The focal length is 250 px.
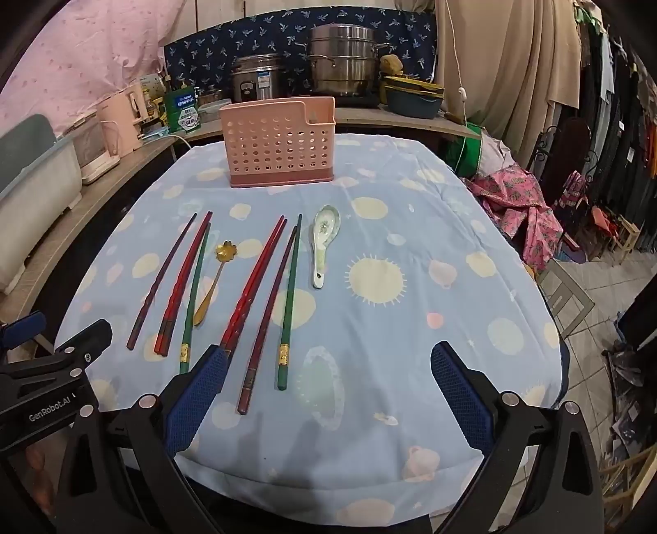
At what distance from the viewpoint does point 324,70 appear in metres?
0.731

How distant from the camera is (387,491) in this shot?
0.134 metres

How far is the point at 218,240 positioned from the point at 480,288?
13.23 inches

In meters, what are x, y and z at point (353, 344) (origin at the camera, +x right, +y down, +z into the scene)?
(0.021, 0.061, 0.221)

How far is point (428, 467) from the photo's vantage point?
0.145 m

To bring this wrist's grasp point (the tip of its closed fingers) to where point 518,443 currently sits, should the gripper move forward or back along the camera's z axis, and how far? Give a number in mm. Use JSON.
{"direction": "back", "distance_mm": 85}

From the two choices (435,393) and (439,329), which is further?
(439,329)

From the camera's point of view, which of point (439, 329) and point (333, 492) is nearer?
point (333, 492)

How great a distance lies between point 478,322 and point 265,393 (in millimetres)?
220

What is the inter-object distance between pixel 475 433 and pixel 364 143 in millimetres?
641

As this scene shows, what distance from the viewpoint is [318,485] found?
139 mm

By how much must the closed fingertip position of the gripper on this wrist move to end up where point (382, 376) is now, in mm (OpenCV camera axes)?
(43, 48, 71)

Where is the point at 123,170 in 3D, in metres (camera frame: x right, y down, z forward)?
(-0.552, -0.283, 0.468)

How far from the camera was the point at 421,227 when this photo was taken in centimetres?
33.6

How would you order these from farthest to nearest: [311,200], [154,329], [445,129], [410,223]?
[445,129]
[311,200]
[410,223]
[154,329]

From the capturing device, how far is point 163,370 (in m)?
0.192

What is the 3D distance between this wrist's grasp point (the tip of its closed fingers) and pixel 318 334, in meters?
0.101

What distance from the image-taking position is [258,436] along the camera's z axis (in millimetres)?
162

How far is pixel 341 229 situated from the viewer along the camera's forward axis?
32.8cm

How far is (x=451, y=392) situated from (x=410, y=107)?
96.1cm

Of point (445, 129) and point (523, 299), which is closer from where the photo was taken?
point (523, 299)

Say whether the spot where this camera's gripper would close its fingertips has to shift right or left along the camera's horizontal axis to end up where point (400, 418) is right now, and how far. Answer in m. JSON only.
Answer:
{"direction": "right", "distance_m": 0.055}

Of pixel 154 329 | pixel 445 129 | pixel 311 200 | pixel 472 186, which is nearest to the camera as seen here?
pixel 154 329

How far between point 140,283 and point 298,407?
254mm

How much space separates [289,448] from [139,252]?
0.337 meters

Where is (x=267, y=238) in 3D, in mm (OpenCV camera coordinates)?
(-80, -48, 318)

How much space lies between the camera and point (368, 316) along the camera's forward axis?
241 millimetres
